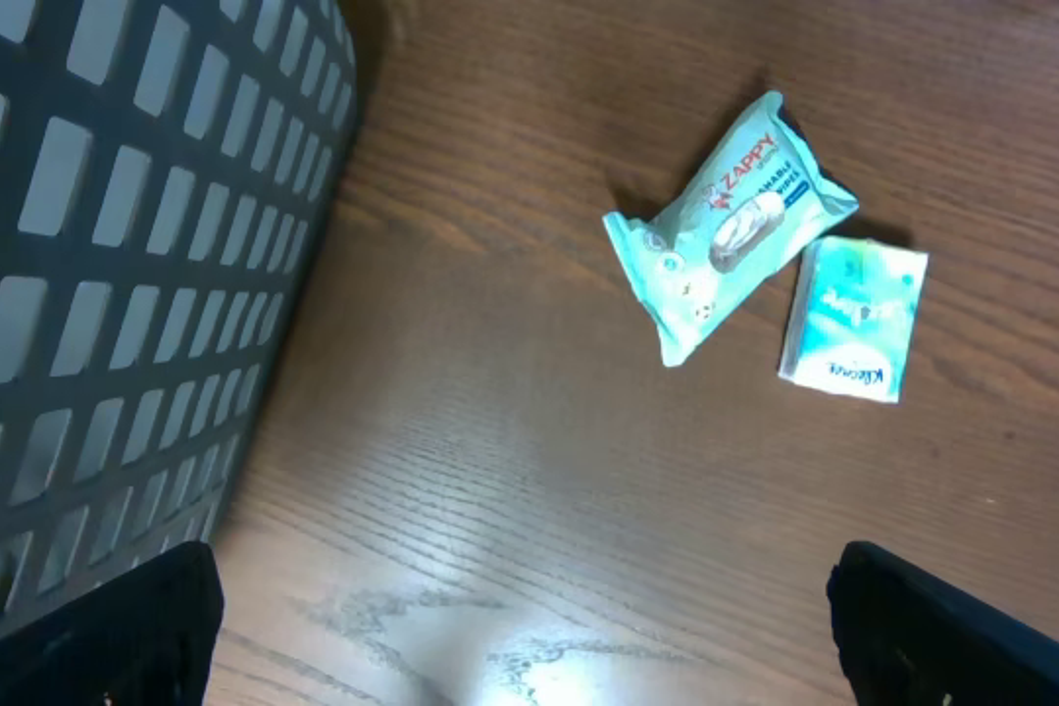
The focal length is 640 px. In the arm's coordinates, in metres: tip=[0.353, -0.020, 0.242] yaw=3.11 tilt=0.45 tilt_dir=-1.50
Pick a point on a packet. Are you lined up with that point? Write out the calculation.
Packet: pixel (759, 202)
Spot straight below the gripper: (540, 414)
Offset right in the image ≈ 0.103 m
Offset up in the image ≈ 0.104 m
Image right, in the arm's axes = (cos(yaw), sin(yaw)) = (cos(3.11), sin(3.11)) = (-1.000, 0.032)
Image up, in the arm's axes = (-sin(yaw), cos(yaw)) = (-0.032, -1.000)
Move = offset right * image right + offset up * image up = 0.103 * (-1.000, 0.032) + 0.104 * (-0.032, -1.000) = (-0.106, -0.101) m
New position = tip + move = (0.353, -0.020) + (-0.106, -0.101) = (0.247, -0.121) m
Length of the move = sqrt((-0.106)^2 + (-0.101)^2) = 0.146 m
Lined up (within 0.02 m)? 0.146 >= 0.02, so no
